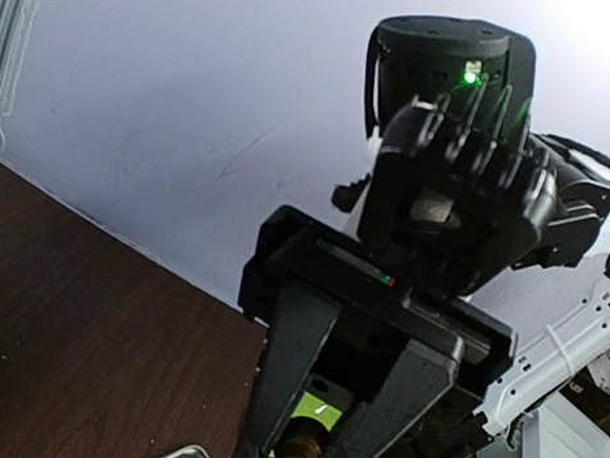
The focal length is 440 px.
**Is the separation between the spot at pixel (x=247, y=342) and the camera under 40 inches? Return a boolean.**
True

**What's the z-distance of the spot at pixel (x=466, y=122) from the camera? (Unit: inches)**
Approx. 2.8 inches

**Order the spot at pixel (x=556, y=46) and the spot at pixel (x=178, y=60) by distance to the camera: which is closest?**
The spot at pixel (x=556, y=46)

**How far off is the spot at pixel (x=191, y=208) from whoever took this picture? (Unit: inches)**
Approx. 23.4 inches

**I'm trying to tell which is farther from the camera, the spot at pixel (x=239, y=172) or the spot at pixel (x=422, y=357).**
The spot at pixel (x=239, y=172)

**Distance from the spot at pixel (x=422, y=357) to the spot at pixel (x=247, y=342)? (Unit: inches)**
Approx. 17.0 inches

